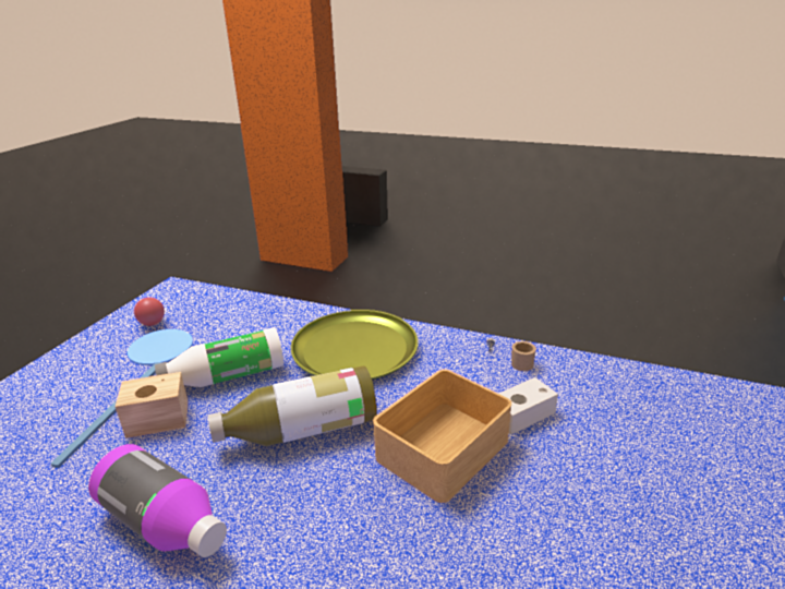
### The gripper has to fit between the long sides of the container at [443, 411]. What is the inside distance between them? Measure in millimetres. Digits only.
90

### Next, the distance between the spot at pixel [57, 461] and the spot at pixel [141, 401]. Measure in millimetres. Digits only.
101

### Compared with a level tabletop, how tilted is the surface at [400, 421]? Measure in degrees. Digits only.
90

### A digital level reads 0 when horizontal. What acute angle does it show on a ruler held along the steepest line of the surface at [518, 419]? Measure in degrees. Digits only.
89

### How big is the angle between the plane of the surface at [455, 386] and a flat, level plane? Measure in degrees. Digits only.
90

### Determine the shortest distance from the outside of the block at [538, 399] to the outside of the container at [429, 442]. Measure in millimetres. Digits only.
5

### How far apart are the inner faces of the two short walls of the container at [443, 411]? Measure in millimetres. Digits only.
116

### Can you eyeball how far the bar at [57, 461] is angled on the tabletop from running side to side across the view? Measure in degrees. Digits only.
76

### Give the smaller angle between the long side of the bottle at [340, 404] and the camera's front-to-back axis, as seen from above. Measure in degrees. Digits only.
72

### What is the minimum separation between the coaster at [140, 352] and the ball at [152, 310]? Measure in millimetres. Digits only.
16

